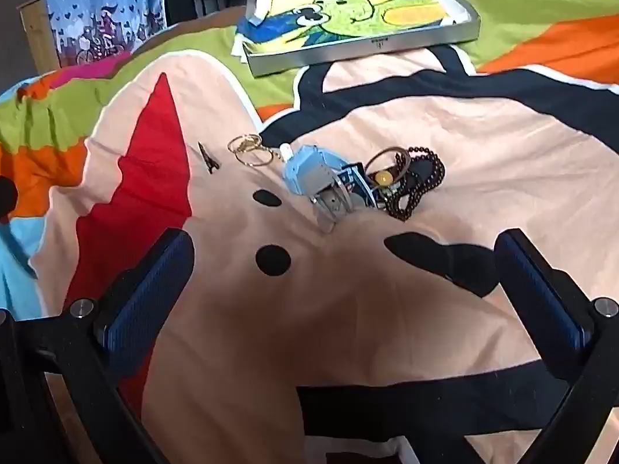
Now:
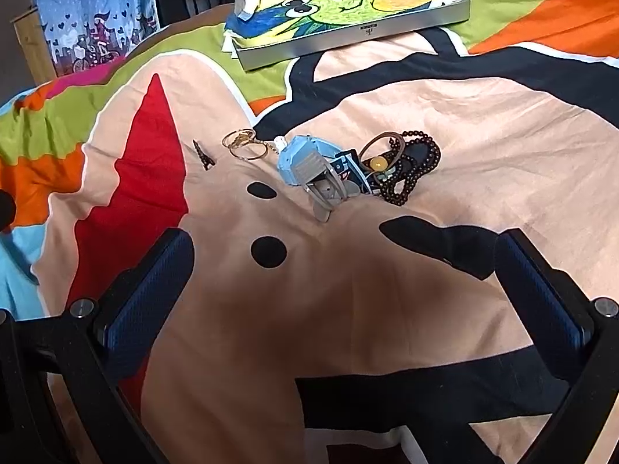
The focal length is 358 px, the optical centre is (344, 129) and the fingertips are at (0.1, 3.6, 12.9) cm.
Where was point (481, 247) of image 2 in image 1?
[481, 265]
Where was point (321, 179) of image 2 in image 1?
[327, 190]
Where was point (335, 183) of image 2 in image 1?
[341, 195]
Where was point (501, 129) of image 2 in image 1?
[505, 151]
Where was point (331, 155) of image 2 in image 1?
[337, 167]
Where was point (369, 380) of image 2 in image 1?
[369, 391]
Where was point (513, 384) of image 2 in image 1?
[508, 399]
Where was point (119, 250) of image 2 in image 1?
[120, 249]
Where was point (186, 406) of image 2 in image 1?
[188, 409]
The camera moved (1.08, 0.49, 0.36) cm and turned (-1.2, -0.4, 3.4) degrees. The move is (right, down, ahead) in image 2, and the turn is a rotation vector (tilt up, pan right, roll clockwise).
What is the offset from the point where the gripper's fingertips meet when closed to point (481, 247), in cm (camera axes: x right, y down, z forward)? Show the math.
Same point in image 1: (481, 265)
Lens distortion: too large to triangulate
Depth by eye ≈ 24.9 cm
Right of the camera ≈ 10.5 cm
Down from the camera ≈ 9.0 cm
Offset = (right, down, depth) − fingertips = (10.5, 9.0, 24.9) − (0.1, 3.6, 12.9) = (10.4, 5.4, 12.0) cm
Between the fingers? no
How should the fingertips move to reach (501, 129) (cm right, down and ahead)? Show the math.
Same point in image 1: (505, 151)
Lens distortion: small
Corrected for the turn = (505, 151) rotated by (1.2, 0.4, -3.4) degrees = (509, 134)
Shift in x = 509 − 501 = 8 px, too small to triangulate
Depth by eye ≈ 34.2 cm
Right of the camera ≈ 16.1 cm
Down from the camera ≈ 0.1 cm
Offset = (right, down, depth) − fingertips = (16.1, 0.1, 34.2) − (0.1, 3.6, 12.9) = (16.0, -3.5, 21.3) cm
Between the fingers? no
